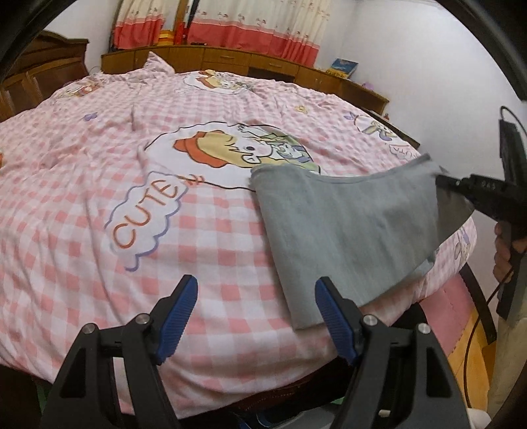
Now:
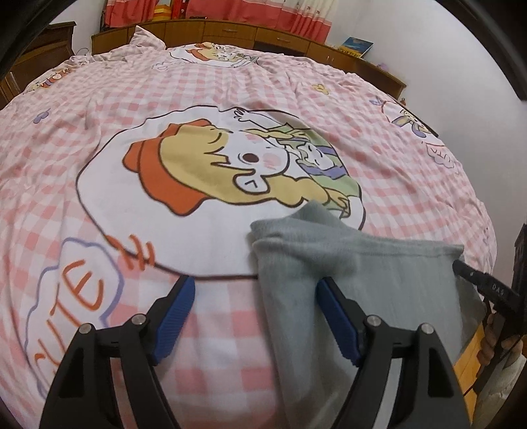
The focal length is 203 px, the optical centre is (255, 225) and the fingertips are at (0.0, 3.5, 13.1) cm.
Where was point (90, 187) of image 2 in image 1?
[156, 156]
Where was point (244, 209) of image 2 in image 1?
[247, 169]
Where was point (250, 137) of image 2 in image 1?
[249, 140]
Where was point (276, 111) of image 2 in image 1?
[265, 125]
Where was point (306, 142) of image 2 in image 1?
[284, 143]
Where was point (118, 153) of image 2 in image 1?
[167, 144]
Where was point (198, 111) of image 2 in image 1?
[214, 125]
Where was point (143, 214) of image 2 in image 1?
[195, 167]
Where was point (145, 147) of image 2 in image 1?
[186, 141]
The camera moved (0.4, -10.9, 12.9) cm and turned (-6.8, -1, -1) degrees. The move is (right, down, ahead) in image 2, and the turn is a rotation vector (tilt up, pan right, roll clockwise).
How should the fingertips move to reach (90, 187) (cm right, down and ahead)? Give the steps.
In image 1: (156, 156)
Lens distortion: too large to triangulate
Estimated depth: about 14.0 cm
Right of the camera: about -15.4 cm
Down from the camera: about -3.5 cm
From the fingertips = (right, down, depth) - fingertips = (-15.4, -3.5, 14.0) - (0.0, 3.5, 13.1) = (-15.4, -7.0, 0.9) cm
Between the fingers? no
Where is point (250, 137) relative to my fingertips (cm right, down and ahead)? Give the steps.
In image 1: (249, 140)
Lens distortion: too large to triangulate
Estimated depth: about 22.5 cm
Right of the camera: about -0.6 cm
Down from the camera: about -10.5 cm
From the fingertips = (right, down, depth) - fingertips = (-0.6, -10.5, 22.5) - (0.0, 3.5, 13.1) = (-0.6, -14.0, 9.4) cm
Between the fingers? no
